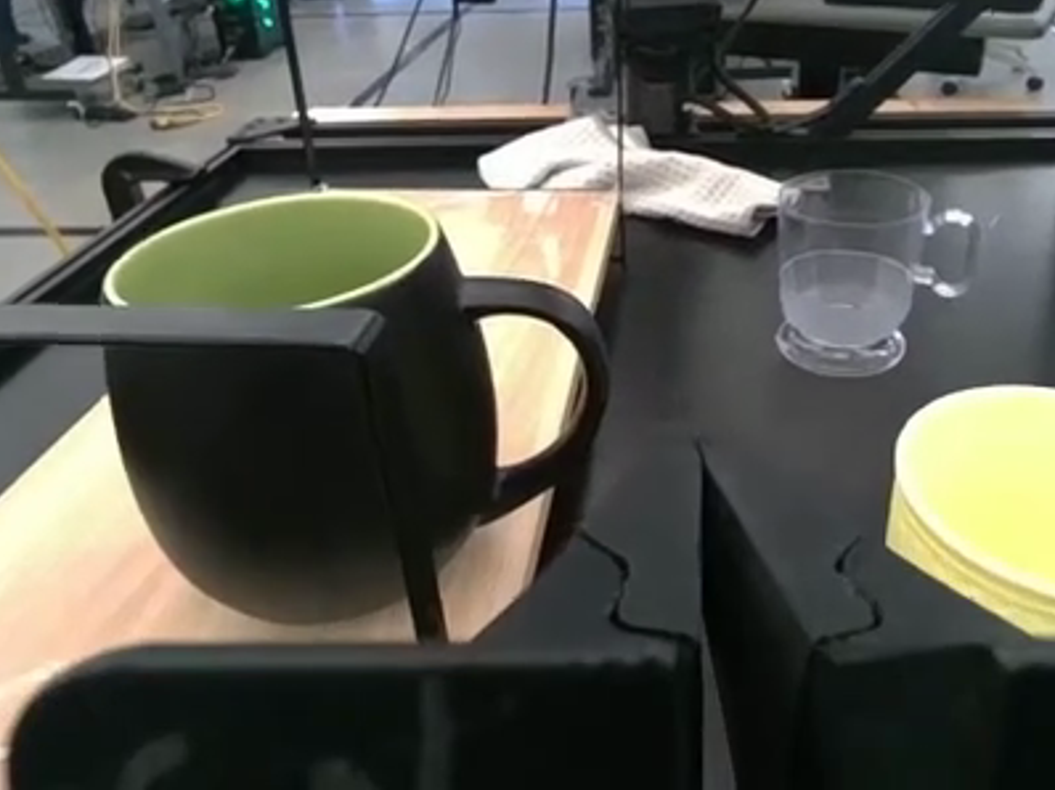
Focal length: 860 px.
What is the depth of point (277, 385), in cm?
20.8
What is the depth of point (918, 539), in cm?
23.3
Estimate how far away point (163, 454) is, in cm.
21.9
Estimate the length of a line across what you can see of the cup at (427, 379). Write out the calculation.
Physical span ~ 13.5 cm
Edge pixels: (120, 451), (603, 339)
Span in the image = sqrt((603 - 120)**2 + (451 - 339)**2) = 496 px
